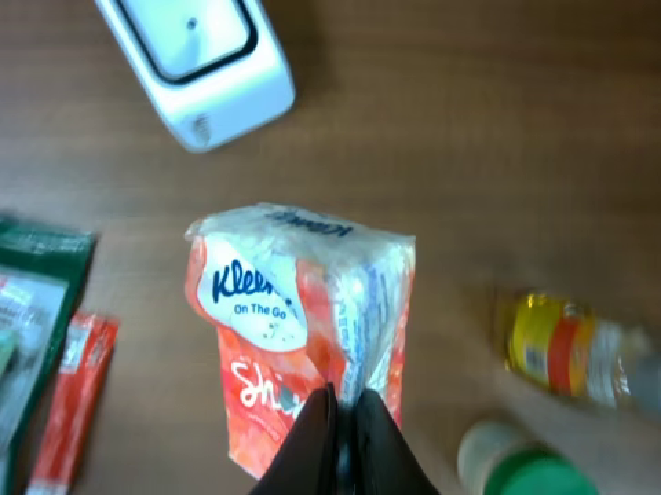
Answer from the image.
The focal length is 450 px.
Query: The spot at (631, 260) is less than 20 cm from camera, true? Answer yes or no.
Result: No
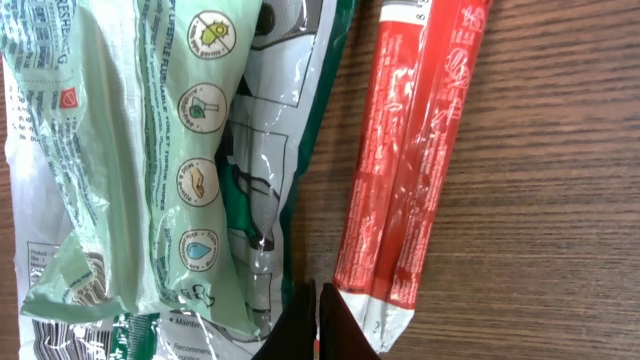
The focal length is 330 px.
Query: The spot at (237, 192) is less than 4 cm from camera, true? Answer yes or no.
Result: No
